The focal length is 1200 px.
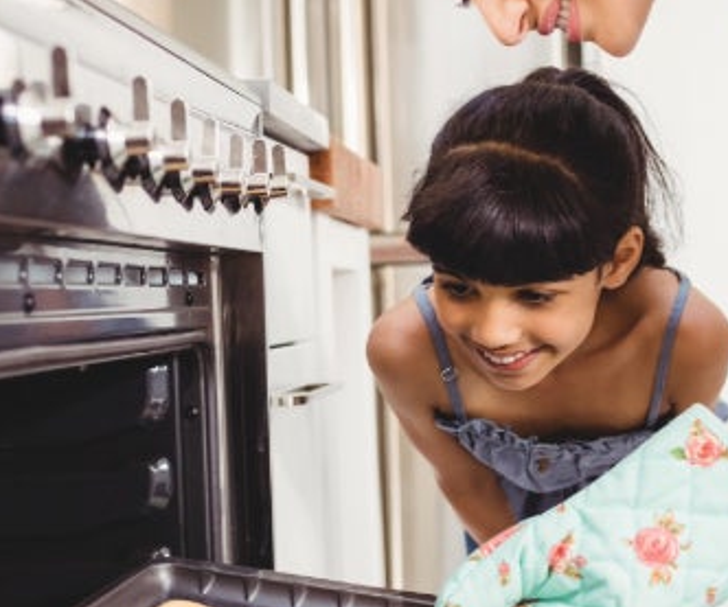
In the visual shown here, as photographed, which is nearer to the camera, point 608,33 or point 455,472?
point 608,33

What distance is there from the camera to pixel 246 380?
1.00 metres

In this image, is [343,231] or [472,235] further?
[343,231]

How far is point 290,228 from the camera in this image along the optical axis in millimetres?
1148

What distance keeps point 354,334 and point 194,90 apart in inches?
37.5

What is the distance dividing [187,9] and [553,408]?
137 cm

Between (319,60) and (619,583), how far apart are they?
2062mm

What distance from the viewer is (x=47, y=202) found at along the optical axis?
603mm

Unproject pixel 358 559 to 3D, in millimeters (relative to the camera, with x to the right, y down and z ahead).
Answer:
(-8, 364, 1697)

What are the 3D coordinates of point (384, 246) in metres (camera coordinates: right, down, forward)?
(0.04, -0.12, 2.48)

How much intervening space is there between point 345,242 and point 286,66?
118 cm

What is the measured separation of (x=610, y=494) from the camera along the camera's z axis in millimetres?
876

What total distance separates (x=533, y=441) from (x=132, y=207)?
879mm

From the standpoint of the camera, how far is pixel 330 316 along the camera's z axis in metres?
1.43

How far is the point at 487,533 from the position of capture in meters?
1.63

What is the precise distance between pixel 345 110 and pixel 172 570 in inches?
76.0

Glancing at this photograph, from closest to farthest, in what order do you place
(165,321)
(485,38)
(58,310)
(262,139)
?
1. (58,310)
2. (165,321)
3. (262,139)
4. (485,38)

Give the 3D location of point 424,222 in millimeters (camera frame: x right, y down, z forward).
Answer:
(67, -89, 1327)

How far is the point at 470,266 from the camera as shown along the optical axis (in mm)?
1321

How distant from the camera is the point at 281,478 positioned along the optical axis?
1.09 m

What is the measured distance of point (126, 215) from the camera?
0.71 meters

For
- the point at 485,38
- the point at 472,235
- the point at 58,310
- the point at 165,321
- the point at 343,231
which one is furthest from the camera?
the point at 485,38

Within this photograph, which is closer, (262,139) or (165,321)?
(165,321)
